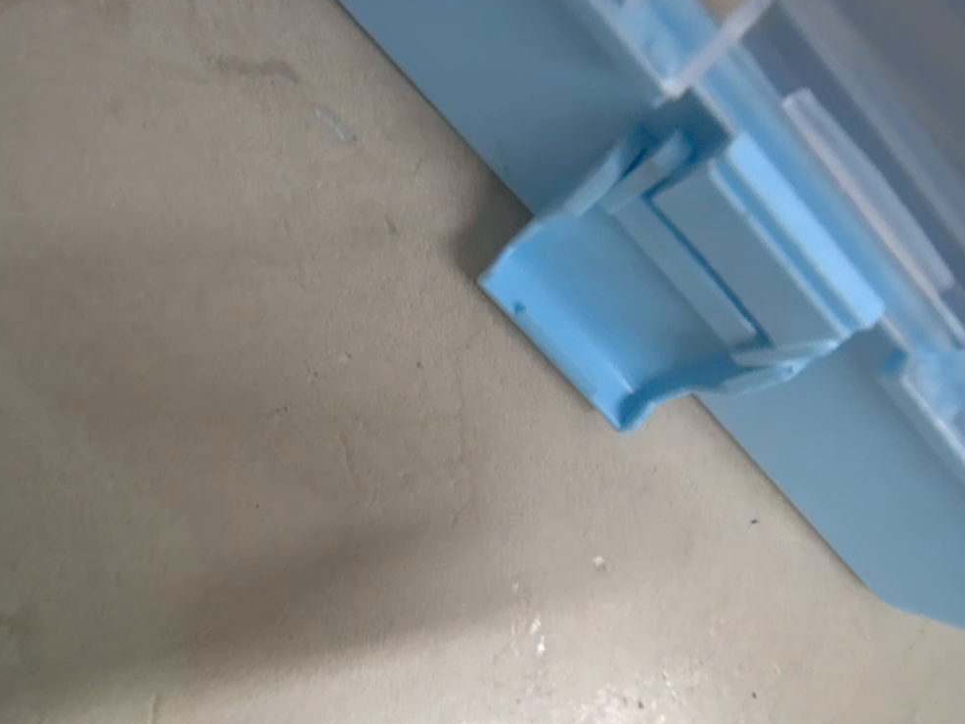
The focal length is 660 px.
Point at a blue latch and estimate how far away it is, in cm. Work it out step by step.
Pixel: (683, 284)
Endpoints: (585, 179), (772, 383)
Size in pixels = √((772 − 585)² + (383 − 179)²) = 277 px
Real size ≈ 4.6 cm
Depth = focal length × real size ÷ size in pixels = 660 × 4.6 ÷ 277 = 11.0 cm
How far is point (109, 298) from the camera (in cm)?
13.4
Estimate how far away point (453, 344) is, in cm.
15.2
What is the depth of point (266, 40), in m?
0.14
